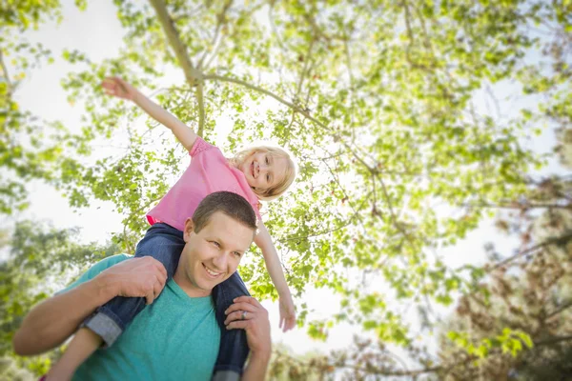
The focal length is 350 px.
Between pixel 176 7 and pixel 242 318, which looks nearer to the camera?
pixel 242 318

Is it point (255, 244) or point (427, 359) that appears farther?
point (427, 359)

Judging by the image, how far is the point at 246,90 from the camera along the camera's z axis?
2668 millimetres

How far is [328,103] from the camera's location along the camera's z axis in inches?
139

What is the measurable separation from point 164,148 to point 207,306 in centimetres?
106

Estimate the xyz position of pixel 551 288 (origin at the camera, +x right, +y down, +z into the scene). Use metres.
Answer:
(4.64, 1.71, 6.17)

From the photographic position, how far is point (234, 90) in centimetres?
270

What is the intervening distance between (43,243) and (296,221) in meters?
1.39

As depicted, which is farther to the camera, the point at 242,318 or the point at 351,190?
the point at 351,190

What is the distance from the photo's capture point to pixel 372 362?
416 cm

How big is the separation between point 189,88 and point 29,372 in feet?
7.23

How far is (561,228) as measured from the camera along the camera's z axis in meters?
6.91

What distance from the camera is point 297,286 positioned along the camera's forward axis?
2.01 metres

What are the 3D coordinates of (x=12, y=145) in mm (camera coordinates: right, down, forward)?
(-1659, -275, 2145)

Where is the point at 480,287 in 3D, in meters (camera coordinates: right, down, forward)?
(2.85, 1.42, 5.18)

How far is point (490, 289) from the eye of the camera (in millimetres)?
6219

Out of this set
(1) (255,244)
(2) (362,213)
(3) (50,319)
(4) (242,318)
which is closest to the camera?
(3) (50,319)

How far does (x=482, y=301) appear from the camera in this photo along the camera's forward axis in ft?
18.3

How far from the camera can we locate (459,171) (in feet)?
20.9

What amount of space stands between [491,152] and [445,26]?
2.26 m

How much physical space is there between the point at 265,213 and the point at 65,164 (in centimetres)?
178

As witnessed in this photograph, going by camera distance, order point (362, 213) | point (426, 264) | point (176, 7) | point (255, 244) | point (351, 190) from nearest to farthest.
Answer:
point (255, 244), point (351, 190), point (362, 213), point (176, 7), point (426, 264)

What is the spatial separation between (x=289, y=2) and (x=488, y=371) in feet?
19.3
